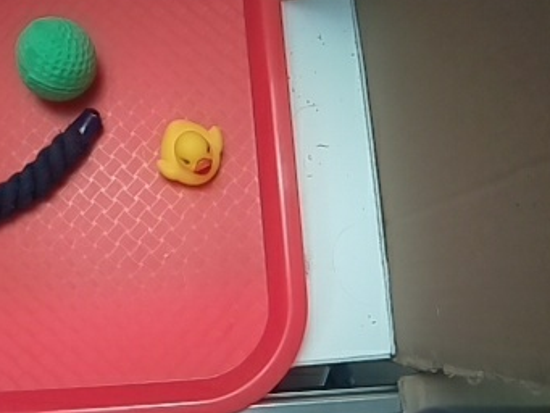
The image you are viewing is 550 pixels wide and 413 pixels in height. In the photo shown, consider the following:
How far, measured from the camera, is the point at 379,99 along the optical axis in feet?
0.974

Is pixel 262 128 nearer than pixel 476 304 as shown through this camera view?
No

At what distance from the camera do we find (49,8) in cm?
29.2

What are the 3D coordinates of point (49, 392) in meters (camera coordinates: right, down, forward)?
(-0.116, 0.097, 0.256)

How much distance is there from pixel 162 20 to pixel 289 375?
0.684 feet

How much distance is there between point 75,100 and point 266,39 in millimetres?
109

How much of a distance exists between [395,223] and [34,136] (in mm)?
198

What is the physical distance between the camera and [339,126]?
1.017 ft

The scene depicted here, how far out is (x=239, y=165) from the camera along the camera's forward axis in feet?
0.970

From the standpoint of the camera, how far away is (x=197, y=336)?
0.910ft

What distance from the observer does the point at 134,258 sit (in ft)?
0.911

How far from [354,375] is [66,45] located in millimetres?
228

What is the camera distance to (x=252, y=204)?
29.4 centimetres

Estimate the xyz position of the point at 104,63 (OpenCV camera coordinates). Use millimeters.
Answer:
(-93, -80, 292)

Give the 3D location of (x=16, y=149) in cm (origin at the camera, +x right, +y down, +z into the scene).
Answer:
(-13.8, -3.3, 27.5)

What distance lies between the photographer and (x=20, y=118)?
0.912 ft

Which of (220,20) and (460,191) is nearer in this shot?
(460,191)

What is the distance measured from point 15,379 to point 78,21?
0.201 meters

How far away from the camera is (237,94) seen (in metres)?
0.303

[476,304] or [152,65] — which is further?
[152,65]

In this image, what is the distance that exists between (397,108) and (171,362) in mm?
171
